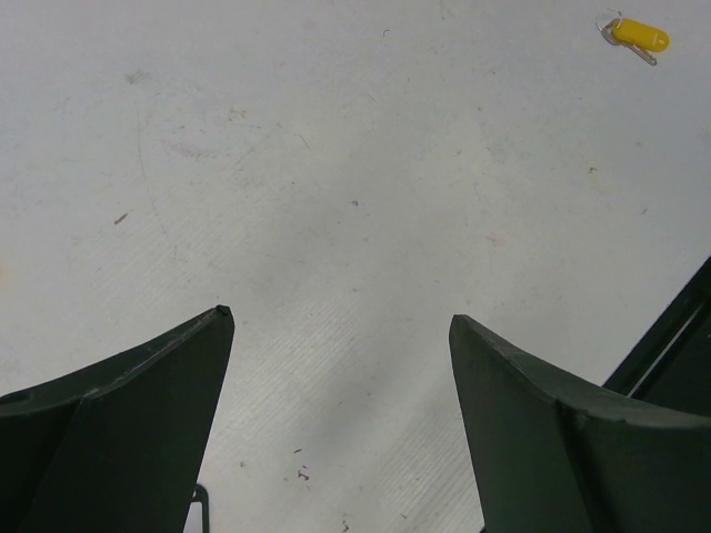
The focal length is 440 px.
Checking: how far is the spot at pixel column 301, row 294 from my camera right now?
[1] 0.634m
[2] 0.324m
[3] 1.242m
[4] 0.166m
2

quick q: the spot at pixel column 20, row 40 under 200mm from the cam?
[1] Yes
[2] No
2

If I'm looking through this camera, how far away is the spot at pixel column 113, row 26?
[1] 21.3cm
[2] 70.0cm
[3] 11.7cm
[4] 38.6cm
4

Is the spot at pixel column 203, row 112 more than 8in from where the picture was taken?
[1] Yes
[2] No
1

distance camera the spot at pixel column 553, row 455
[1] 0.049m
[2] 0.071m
2

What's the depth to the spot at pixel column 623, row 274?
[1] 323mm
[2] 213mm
1

